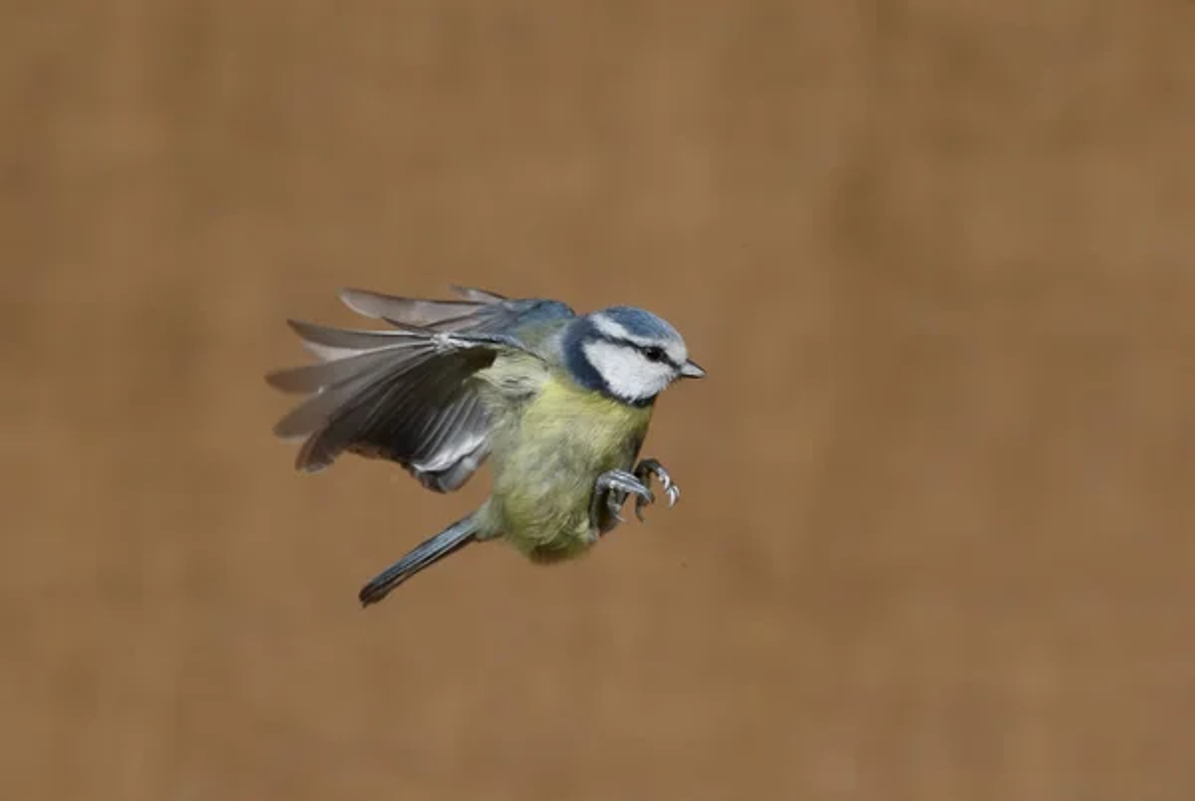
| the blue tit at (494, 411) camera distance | 67 centimetres |
